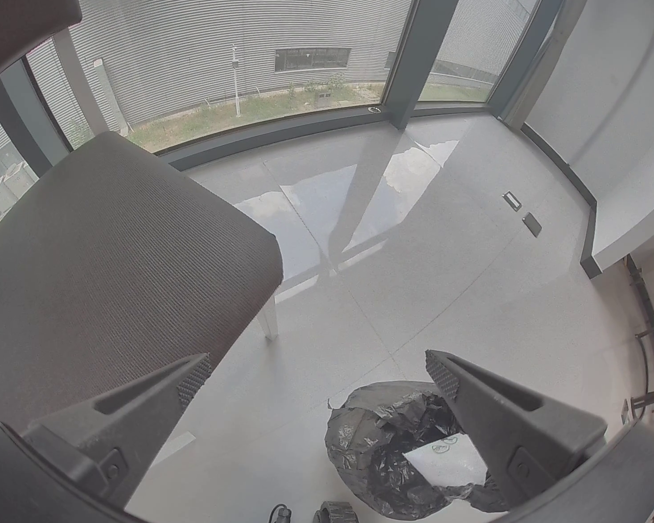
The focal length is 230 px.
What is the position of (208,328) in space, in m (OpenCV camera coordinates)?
(-0.083, 0.049, 0.150)

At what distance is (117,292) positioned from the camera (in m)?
0.138

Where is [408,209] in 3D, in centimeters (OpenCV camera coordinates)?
(31.2, -19.3, 84.4)

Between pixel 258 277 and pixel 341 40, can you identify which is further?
pixel 341 40

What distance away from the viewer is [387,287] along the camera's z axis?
686 millimetres

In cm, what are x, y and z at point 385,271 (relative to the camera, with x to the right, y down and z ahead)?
(18.0, 3.2, 70.9)

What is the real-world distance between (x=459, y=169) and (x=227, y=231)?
1.247 m

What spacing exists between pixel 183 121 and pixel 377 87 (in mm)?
947

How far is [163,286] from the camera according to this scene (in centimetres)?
15.0

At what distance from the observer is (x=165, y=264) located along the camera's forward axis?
15.7cm

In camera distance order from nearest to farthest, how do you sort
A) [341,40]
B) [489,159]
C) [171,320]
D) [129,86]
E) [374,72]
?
[171,320] → [129,86] → [341,40] → [374,72] → [489,159]

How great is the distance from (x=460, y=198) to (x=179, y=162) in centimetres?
116.7

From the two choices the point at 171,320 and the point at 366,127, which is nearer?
the point at 171,320

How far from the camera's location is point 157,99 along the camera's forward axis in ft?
1.704

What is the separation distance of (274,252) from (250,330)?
0.442 meters

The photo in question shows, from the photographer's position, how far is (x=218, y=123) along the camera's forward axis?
2.394 ft

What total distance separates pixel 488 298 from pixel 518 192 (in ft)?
2.818

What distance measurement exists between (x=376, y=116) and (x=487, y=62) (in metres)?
1.221

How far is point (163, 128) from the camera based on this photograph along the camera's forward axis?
0.613m

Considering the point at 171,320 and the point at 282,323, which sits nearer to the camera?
the point at 171,320

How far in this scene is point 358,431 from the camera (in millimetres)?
315

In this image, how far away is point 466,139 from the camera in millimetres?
1250

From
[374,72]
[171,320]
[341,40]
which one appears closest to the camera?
[171,320]
